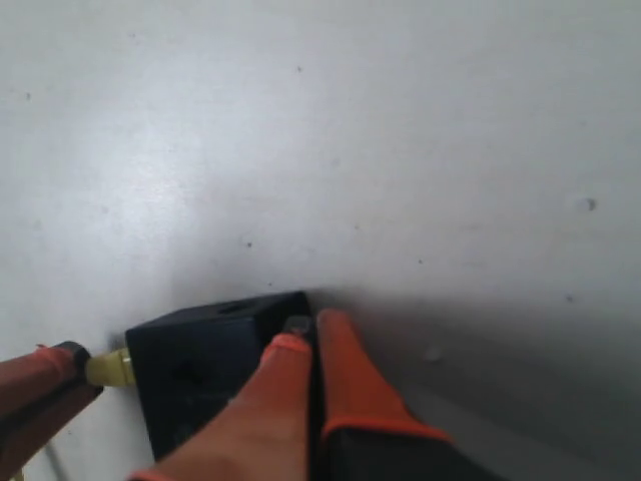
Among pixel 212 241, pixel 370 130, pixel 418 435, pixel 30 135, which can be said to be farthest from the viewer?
pixel 30 135

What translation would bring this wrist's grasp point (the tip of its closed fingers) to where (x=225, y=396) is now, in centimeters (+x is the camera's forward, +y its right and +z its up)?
(0.4, -2.3, -1.3)

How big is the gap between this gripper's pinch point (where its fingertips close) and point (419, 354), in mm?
28

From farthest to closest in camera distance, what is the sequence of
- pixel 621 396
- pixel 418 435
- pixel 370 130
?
pixel 370 130, pixel 621 396, pixel 418 435

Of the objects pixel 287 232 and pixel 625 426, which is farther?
pixel 287 232

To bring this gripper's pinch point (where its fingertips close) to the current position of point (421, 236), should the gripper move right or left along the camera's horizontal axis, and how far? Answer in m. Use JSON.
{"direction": "right", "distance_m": 0.026}

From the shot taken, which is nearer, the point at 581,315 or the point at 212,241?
the point at 581,315

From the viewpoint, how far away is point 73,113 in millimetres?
187

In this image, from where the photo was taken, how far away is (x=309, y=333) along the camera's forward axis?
0.337 ft

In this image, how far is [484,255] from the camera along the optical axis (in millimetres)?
117

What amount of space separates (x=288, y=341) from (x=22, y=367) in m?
0.10

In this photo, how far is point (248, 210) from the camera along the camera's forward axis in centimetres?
15.0

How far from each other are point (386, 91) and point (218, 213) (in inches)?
2.58

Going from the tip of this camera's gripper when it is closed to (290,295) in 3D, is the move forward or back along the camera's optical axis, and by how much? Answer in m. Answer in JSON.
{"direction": "forward", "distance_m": 0.019}

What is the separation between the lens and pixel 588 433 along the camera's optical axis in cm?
11.1

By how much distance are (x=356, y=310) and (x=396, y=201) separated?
32 mm

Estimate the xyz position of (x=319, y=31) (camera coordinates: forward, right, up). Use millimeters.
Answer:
(132, 0, 50)

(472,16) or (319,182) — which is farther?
(319,182)

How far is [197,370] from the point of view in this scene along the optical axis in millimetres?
128

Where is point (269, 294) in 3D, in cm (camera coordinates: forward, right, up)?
(15.0, -1.5, -2.3)

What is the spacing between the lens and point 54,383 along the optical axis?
0.16 metres

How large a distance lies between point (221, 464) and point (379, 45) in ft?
0.33

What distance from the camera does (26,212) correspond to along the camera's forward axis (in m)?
0.21

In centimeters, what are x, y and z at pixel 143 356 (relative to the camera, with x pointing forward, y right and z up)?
(13.8, -4.9, -3.8)

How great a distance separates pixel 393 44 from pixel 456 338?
74 millimetres

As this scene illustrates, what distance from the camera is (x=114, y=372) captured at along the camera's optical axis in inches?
6.46

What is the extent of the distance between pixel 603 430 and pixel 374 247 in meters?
0.07
